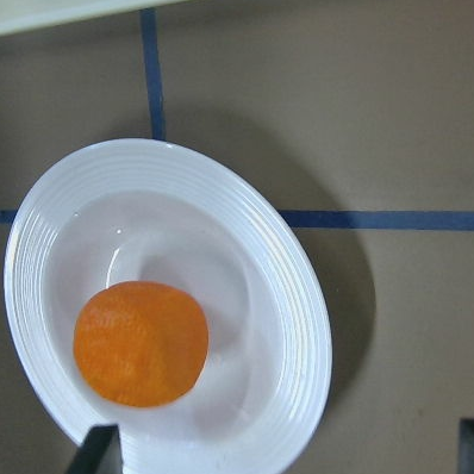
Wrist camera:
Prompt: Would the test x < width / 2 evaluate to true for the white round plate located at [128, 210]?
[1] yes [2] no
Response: 1

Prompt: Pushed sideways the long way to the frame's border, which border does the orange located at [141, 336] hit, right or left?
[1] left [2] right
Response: 2

